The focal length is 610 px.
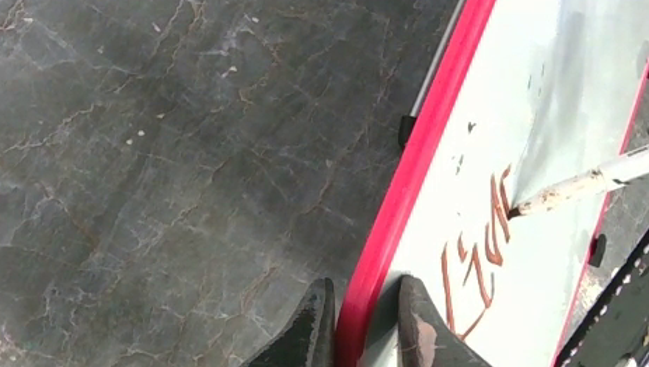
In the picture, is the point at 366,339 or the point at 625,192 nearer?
the point at 366,339

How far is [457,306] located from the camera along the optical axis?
7.03 inches

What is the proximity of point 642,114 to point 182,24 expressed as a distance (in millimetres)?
347

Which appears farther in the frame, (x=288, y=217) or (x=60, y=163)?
(x=288, y=217)

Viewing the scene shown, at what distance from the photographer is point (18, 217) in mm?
296

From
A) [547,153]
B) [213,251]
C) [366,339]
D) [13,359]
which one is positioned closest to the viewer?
[366,339]

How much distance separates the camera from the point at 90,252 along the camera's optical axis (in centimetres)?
30.6

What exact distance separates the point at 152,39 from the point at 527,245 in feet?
0.708

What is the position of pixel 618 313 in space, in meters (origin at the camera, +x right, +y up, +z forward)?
(0.221, -0.097, 0.434)

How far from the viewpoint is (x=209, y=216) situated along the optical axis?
12.94 inches

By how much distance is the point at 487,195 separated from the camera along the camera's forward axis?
0.586ft

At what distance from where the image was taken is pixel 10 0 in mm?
303

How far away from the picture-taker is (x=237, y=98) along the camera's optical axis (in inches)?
13.37

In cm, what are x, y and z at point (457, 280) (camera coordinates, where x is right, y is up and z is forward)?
(3.9, -2.8, 17.3)

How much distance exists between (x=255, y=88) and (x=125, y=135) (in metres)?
0.074

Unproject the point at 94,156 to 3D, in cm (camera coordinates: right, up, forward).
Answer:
(-11.3, 1.3, 31.0)

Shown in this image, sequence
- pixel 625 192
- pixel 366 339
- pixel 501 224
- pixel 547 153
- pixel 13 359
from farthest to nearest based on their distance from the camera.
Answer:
pixel 625 192 > pixel 13 359 > pixel 547 153 > pixel 501 224 > pixel 366 339

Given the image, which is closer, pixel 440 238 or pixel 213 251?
pixel 440 238

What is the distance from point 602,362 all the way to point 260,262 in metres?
0.269

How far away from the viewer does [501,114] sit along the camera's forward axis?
0.172 m

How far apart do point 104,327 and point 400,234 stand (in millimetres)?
221

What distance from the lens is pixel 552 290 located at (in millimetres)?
300

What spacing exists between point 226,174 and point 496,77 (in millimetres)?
200
